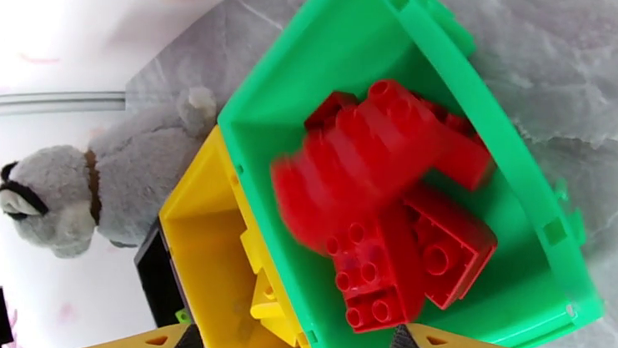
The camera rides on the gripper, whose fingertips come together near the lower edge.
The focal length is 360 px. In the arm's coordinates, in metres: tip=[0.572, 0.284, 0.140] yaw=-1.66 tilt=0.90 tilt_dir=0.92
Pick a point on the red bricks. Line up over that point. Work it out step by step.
Red bricks: at (384, 263)
Spot straight below the gripper: (403, 288)
Gap right in the picture: about -0.008 m
Gap up in the picture: about 0.009 m
Picture right, in the arm's axes = (cos(yaw), sin(yaw)) = (cos(-1.66), sin(-1.66)) = (-0.089, -0.996)
Picture up, in the arm's axes = (-sin(yaw), cos(yaw)) = (0.996, -0.089)
Move = gap right * picture right + gap up * picture up = -0.008 * (-0.089, -0.996) + 0.009 * (0.996, -0.089) = (0.010, 0.007) m
Target = tip + move = (0.572, 0.284) + (0.010, 0.007) = (0.582, 0.291) m
Length of the move = sqrt(0.010^2 + 0.007^2) = 0.012 m
Already lined up (within 0.02 m)? 0.012 < 0.02, so yes
